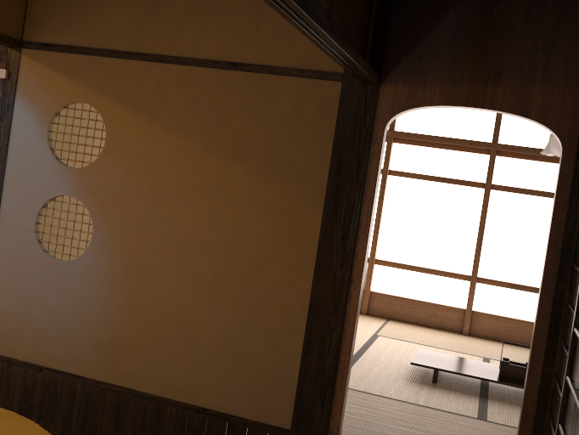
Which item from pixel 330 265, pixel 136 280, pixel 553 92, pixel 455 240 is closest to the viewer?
pixel 553 92

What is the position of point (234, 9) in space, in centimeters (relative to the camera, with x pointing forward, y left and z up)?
(439, 32, 123)

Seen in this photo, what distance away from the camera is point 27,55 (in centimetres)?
477

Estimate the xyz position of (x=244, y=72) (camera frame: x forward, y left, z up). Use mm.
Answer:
(4390, 267, 852)

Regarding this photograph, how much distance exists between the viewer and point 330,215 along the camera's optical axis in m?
4.26

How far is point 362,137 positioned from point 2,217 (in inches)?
95.3

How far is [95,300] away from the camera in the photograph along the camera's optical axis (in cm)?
468

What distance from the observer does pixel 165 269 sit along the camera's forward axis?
454 cm

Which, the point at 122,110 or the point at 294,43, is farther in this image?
the point at 122,110

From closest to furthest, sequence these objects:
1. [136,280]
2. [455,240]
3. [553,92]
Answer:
[553,92] → [136,280] → [455,240]

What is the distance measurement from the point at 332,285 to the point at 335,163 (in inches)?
26.9

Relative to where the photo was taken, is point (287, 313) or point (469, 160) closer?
point (287, 313)

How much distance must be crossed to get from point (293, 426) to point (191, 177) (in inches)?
61.6

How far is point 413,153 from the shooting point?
489 inches

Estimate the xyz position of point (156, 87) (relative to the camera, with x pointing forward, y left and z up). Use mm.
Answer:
(4540, 813, 792)

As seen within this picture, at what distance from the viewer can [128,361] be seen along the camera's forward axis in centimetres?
462

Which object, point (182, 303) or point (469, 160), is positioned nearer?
point (182, 303)

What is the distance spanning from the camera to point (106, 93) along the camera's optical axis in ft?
15.2

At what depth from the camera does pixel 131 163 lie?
4592mm

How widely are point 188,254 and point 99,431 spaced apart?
4.11 feet

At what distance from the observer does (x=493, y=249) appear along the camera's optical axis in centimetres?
1215

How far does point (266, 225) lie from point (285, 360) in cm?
78

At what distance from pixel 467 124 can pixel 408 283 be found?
8.99ft
